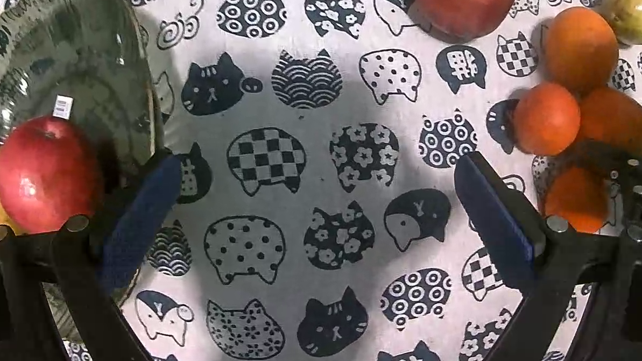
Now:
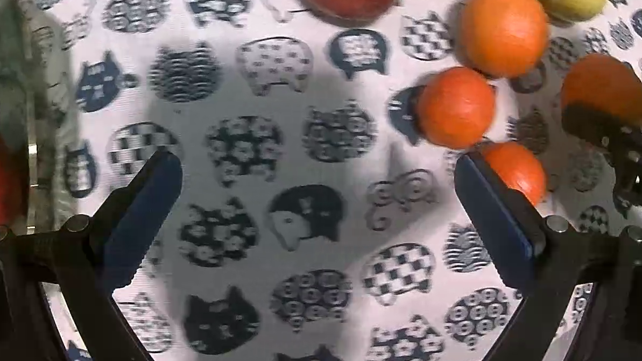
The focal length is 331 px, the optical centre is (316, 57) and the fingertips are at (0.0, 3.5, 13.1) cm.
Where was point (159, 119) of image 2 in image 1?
[282, 125]
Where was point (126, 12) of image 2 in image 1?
[242, 15]
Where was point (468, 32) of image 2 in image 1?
[552, 52]
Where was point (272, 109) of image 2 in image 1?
[390, 118]
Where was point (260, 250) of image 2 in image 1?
[375, 252]
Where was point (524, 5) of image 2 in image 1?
[601, 29]
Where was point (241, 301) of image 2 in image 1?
[354, 302]
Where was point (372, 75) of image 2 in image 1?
[473, 88]
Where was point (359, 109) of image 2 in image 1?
[464, 119]
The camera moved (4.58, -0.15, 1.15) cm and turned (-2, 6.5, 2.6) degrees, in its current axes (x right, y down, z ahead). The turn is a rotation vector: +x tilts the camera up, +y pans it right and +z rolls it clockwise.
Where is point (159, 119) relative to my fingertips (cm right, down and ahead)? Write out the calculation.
In image 1: (282, 125)
Lens distortion: too large to triangulate
Estimated depth ≈ 15.4 cm
Right of the camera ≈ -8.0 cm
Down from the camera ≈ 3.2 cm
Offset = (right, down, depth) − fingertips = (-8.0, 3.2, 15.4) − (0.0, 3.5, 13.1) = (-8.0, -0.3, 2.3) cm
Is that point where the fingertips would close? no
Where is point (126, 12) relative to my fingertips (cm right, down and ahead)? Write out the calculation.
In image 1: (242, 15)
Lens distortion: too large to triangulate
Estimated depth ≈ 17.1 cm
Right of the camera ≈ -11.2 cm
Down from the camera ≈ -2.7 cm
Offset = (right, down, depth) − fingertips = (-11.2, -2.7, 17.1) − (0.0, 3.5, 13.1) = (-11.2, -6.2, 4.0) cm
Is that point where the fingertips would close? no
